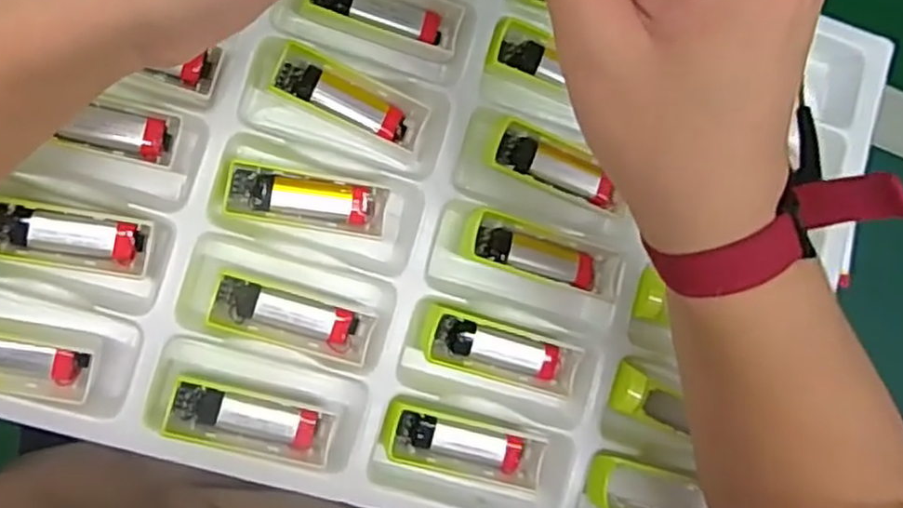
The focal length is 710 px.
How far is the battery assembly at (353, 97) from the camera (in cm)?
35.5
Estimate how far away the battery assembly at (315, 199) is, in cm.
34.8
